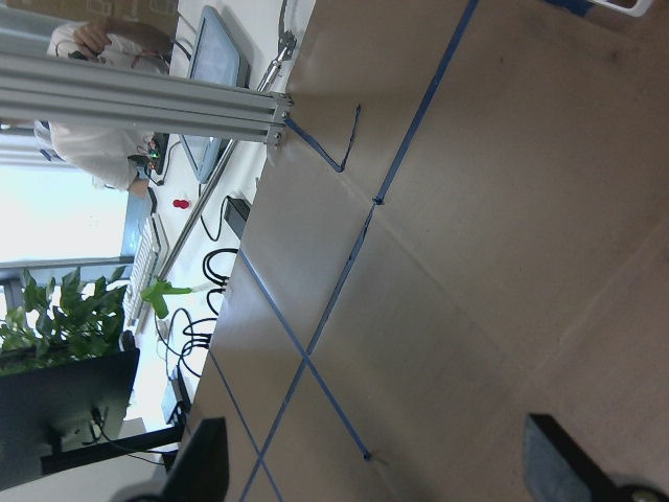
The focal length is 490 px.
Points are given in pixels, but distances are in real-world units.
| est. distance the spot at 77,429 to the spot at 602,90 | 122.4 cm. |
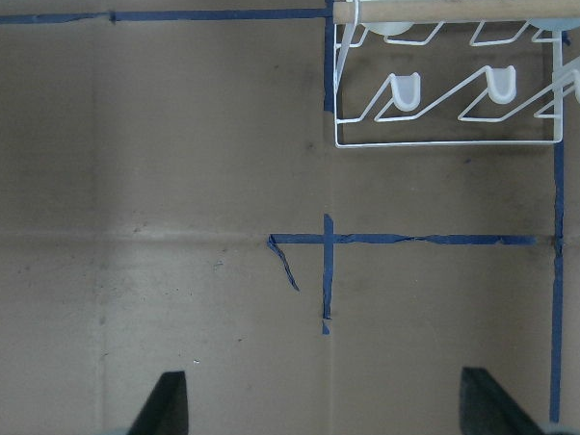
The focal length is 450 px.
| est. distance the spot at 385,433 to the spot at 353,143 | 30.9 cm. |
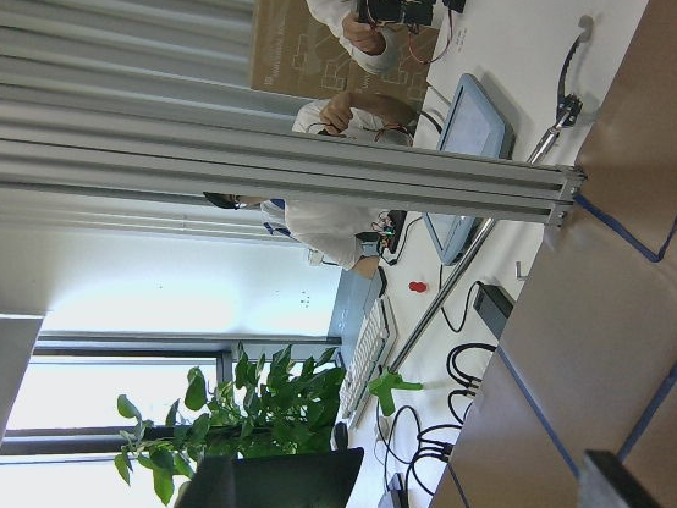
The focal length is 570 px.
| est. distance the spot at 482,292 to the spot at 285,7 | 226.3 cm. |
